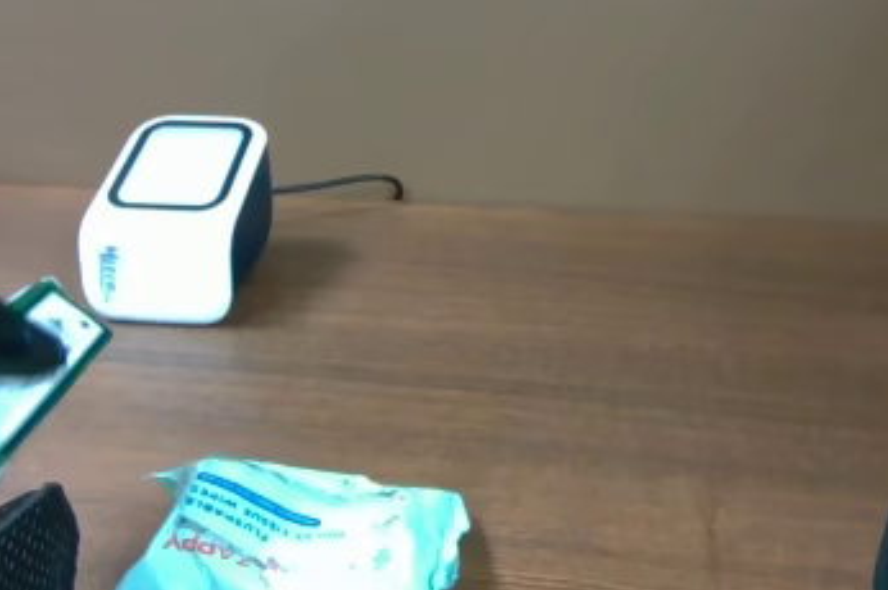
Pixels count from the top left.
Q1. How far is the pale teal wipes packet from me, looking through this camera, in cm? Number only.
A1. 28.7

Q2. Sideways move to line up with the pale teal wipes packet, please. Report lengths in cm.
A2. left: 6.3

